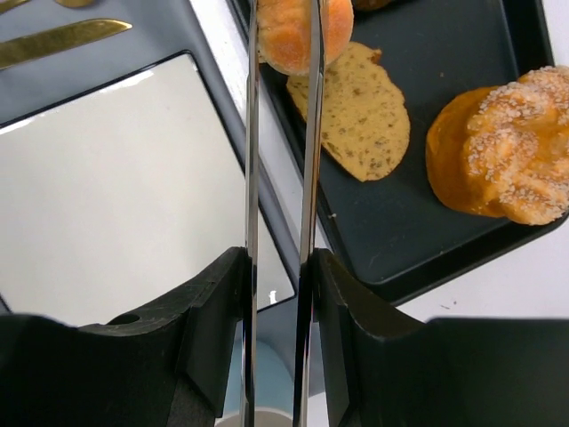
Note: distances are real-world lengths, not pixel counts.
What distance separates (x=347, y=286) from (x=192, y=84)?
21.7cm

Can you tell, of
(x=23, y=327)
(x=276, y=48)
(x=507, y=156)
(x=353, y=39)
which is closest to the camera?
(x=23, y=327)

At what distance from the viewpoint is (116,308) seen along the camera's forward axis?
11.28 inches

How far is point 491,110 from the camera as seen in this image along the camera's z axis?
0.796ft

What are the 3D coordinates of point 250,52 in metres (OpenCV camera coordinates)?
(-0.032, -0.120, 0.261)

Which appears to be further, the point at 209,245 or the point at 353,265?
the point at 353,265

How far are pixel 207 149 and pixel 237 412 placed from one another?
18.7 centimetres

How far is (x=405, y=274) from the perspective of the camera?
1.099 ft

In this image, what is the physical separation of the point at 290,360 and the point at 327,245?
0.114 metres

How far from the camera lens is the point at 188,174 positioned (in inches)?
10.81

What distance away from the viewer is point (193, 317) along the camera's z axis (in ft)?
0.258

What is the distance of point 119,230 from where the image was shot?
0.903 ft

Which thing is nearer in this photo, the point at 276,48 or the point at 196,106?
the point at 276,48

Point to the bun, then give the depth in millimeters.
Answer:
[292, 32], 181 millimeters

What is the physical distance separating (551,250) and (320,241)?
0.248 m

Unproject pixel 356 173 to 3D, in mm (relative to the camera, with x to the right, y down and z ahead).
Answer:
(52, -30, 284)

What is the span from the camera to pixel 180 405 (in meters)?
0.072

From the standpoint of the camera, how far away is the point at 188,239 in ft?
0.932
